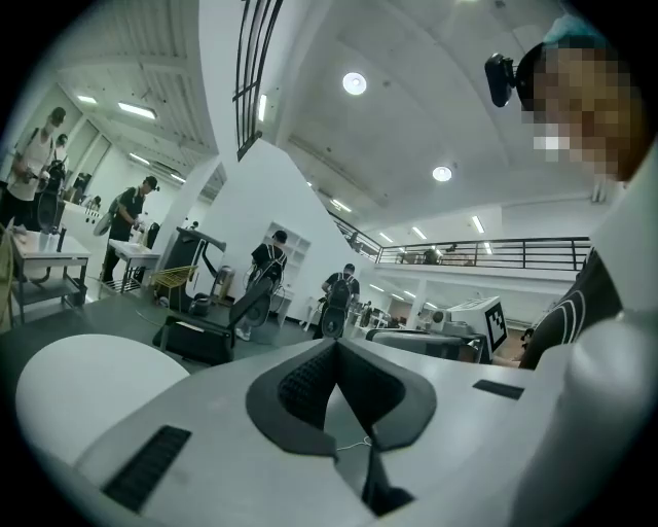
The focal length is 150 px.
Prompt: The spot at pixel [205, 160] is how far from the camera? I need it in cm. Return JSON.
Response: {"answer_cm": 184}

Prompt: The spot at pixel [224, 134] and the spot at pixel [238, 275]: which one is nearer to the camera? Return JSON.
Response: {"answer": "spot at pixel [224, 134]"}

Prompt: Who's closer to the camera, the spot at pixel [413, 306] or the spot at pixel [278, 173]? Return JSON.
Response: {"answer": "spot at pixel [278, 173]"}

